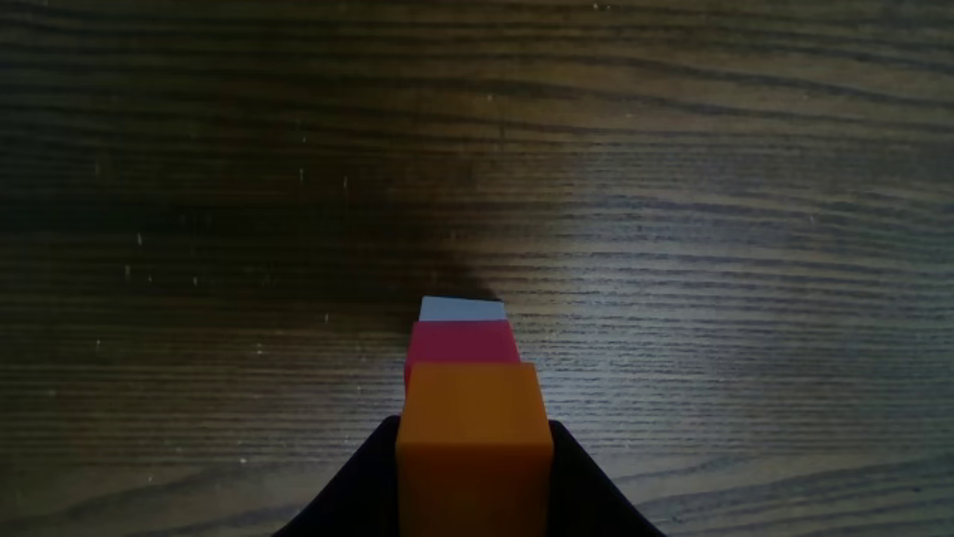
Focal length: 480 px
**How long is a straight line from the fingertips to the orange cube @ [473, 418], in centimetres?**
approx 2 centimetres

